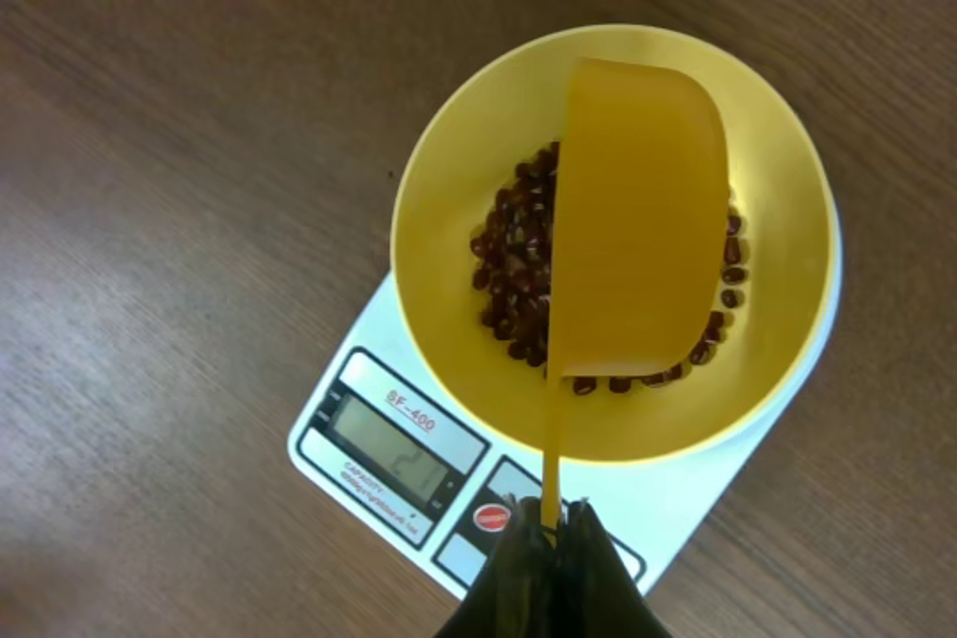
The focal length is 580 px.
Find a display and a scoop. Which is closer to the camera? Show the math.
Display: at (364, 426), depth ≈ 23.1 cm
Scoop: at (644, 158), depth ≈ 9.4 cm
Depths: 9.4 < 23.1
Closer to the camera: scoop
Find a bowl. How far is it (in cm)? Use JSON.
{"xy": [498, 121], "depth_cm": 17.7}
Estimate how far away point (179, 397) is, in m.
0.264
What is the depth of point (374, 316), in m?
0.228
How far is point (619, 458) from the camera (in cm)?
15.6
